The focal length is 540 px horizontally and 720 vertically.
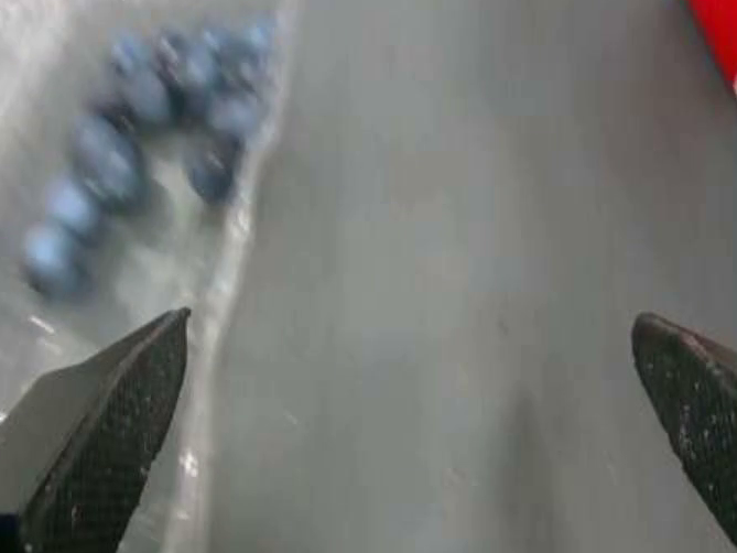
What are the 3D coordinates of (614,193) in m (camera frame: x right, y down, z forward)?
(0.086, -0.022, 0.189)

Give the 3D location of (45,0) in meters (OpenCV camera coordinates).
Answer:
(-0.152, -0.097, 0.250)

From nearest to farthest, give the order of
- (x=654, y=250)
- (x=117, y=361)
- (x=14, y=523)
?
(x=14, y=523) → (x=117, y=361) → (x=654, y=250)

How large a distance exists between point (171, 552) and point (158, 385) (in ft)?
0.173

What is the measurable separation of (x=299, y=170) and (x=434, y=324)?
69 mm

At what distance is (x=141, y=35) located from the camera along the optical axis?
23.6 cm

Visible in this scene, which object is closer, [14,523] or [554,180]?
[14,523]

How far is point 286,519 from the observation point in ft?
0.461

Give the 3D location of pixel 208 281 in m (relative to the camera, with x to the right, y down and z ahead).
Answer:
(-0.053, 0.001, 0.175)

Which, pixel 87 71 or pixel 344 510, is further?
pixel 87 71

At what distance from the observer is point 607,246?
178mm

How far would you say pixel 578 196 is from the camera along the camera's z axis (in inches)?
7.43

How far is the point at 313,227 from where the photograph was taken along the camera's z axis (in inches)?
7.27

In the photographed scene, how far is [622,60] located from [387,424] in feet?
0.510

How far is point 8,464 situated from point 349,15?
0.660ft

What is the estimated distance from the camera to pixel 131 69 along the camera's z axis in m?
0.203

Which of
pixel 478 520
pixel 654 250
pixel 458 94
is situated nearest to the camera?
pixel 478 520

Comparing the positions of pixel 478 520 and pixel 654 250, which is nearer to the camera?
pixel 478 520

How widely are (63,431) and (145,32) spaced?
19.5 cm

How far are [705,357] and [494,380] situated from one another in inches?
2.63

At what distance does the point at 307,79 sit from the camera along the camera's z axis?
0.721ft

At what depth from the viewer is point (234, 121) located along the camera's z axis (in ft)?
0.678

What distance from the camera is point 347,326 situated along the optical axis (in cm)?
16.7
